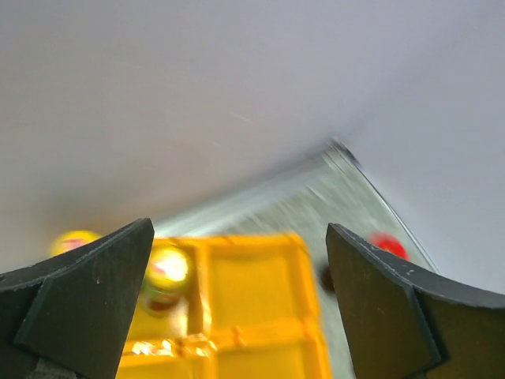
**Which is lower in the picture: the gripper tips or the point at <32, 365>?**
The point at <32, 365>

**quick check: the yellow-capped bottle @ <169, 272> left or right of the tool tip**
Left

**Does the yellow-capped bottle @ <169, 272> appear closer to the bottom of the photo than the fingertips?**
Yes

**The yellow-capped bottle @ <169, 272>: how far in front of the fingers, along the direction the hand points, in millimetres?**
24 millimetres

